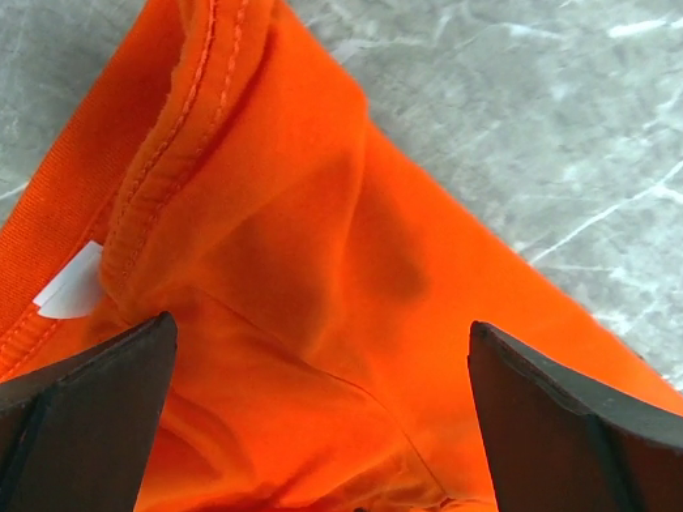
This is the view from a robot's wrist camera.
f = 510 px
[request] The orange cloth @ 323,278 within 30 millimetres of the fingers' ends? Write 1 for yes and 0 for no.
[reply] 1
